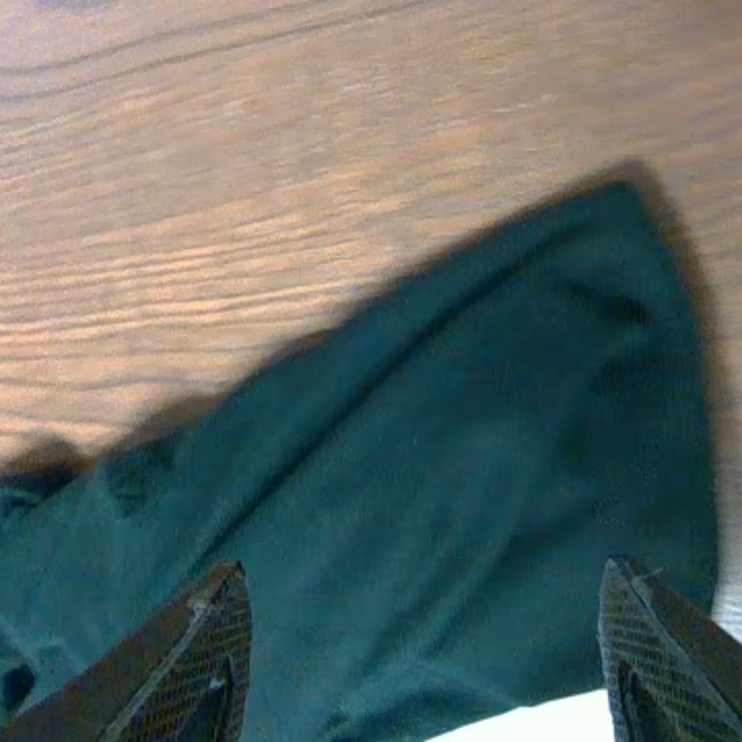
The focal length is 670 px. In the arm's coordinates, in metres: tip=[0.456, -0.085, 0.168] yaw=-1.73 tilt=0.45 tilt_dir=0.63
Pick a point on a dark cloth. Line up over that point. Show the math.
Dark cloth: at (423, 473)
Spot straight below the gripper: (556, 426)
Offset right in the picture ≈ -0.046 m
Offset up in the picture ≈ -0.021 m
Picture right, in the arm's axes = (cos(yaw), sin(yaw)) = (cos(-1.73), sin(-1.73)) = (-0.159, -0.987)
Picture up, in the arm's axes = (-sin(yaw), cos(yaw)) = (0.987, -0.159)
Move = offset right · picture right + offset up · picture up = -0.046 · (-0.159, -0.987) + (-0.021) · (0.987, -0.159) = (-0.013, 0.049) m
Target = tip + move = (0.456, -0.085) + (-0.013, 0.049) = (0.443, -0.036) m
Length of the move = √((-0.013)² + 0.049²) = 0.051 m
Lined up already (within 0.02 m)? 0.051 ≥ 0.02, so no
